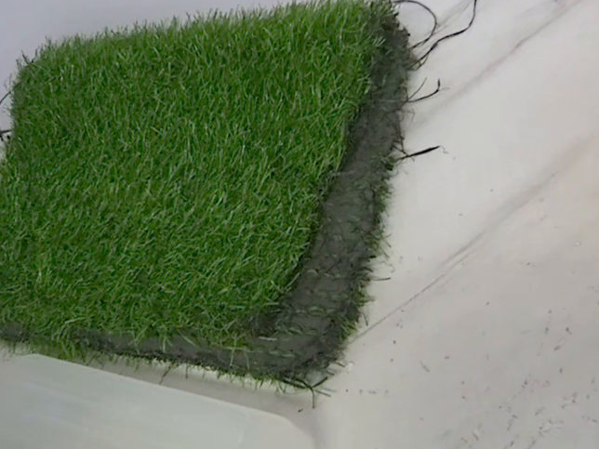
Prompt: The spot at (287, 91) is less than 0.19 m from camera, true? True or false?
Response: False.

Prompt: quick q: the spot at (431, 301) under 0.5 m from the cam? True or false?
Response: True.

Prompt: How far off is the spot at (68, 370) from the spot at (221, 148)? Answer in m. A rough figure will do.
Response: 0.17

Prompt: Is the spot at (413, 414) farther from the camera than the spot at (529, 180)? True or false?
Response: False.

Prompt: Can you tell if the spot at (68, 370) is more than 0.9 m away from the camera? True or false?
Response: False.

Prompt: Which one is closer up, the spot at (221, 148) or the spot at (393, 276)?
Response: spot at (393, 276)

Prompt: what's the real distance the spot at (431, 301) to the spot at (393, 276)
Answer in m. A rough figure will do.
Response: 0.03

